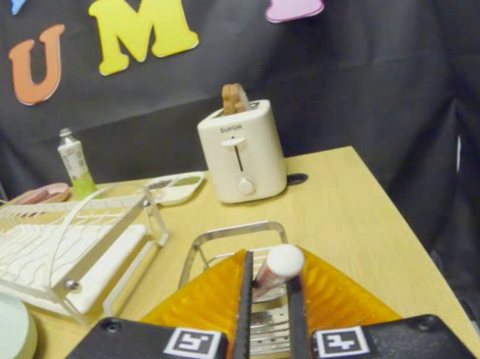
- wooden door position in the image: can't see any wooden door
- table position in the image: column 355, row 230
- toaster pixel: column 241, row 152
